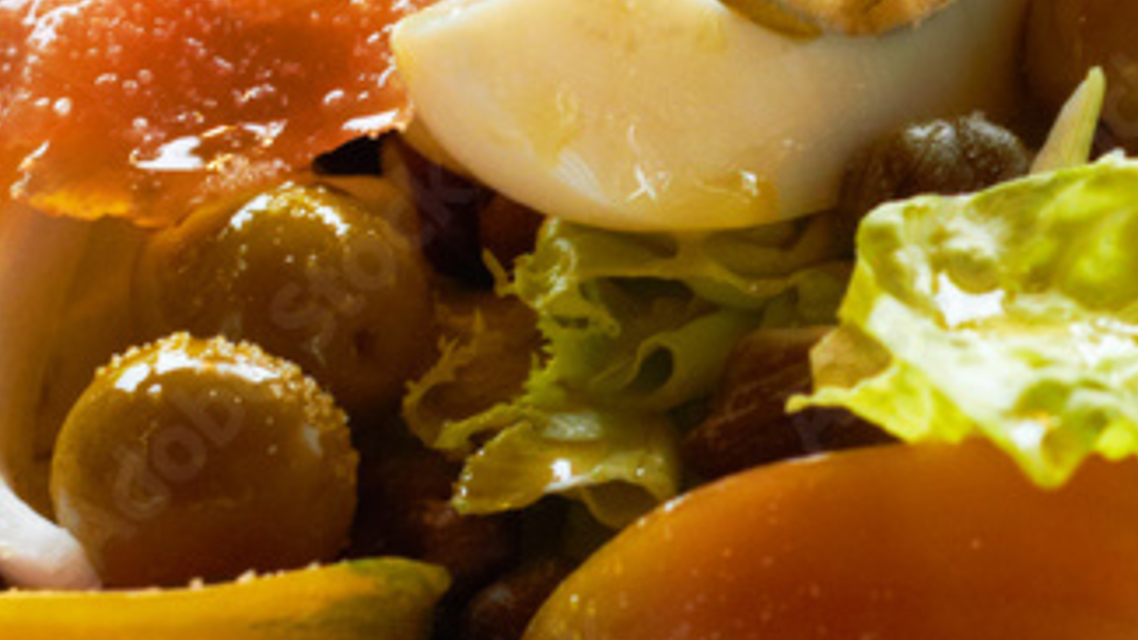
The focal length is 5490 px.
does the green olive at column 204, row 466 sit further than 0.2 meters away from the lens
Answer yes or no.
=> Yes.
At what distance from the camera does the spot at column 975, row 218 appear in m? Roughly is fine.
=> From where the picture was taken, the spot at column 975, row 218 is about 0.35 meters away.
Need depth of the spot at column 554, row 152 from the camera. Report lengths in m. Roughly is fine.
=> The spot at column 554, row 152 appears at a camera distance of 0.36 meters.
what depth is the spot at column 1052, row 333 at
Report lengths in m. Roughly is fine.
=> The camera is separated from the spot at column 1052, row 333 by 0.34 meters.
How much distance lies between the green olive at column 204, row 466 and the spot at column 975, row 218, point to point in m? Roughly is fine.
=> Between the green olive at column 204, row 466 and the spot at column 975, row 218, the distance is 0.05 meters.
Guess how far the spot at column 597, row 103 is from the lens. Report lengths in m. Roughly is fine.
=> The distance between the lens and the spot at column 597, row 103 is 0.36 meters.
